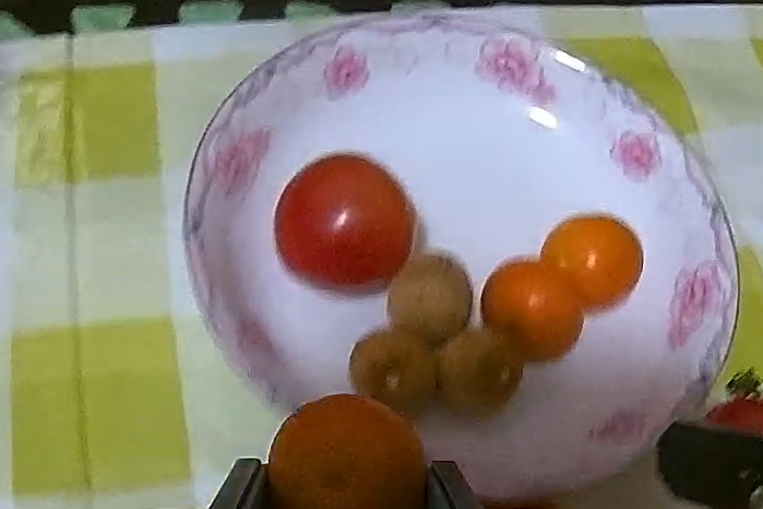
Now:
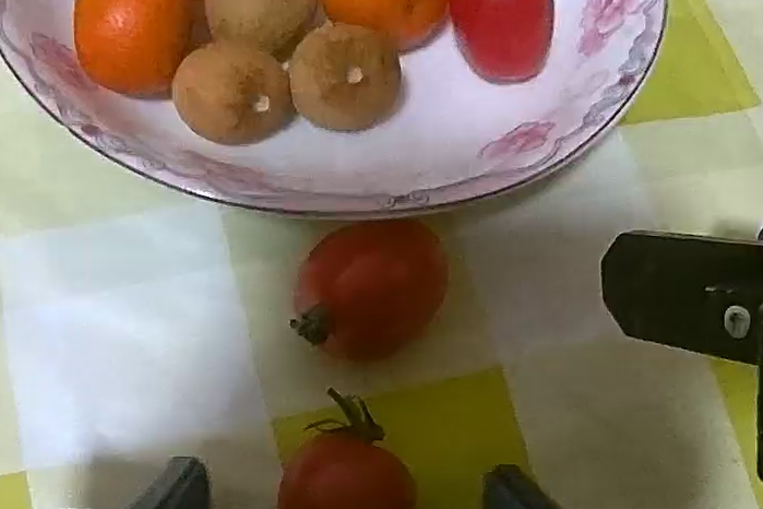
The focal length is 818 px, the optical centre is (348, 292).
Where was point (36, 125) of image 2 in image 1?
[226, 384]
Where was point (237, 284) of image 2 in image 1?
out of view
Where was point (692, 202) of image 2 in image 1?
hidden
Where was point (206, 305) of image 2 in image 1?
out of view
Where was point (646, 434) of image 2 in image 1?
out of view
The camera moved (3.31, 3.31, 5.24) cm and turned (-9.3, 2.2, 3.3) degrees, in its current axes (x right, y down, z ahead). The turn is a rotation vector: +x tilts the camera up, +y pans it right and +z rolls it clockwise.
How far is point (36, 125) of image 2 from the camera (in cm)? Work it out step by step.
Match in image 1: (226, 384)
Lens distortion: too large to triangulate
Estimated depth ≈ 19.7 cm
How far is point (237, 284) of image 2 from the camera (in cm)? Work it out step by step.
Match in image 1: out of view, so can't triangulate
Estimated depth ≈ 18.9 cm
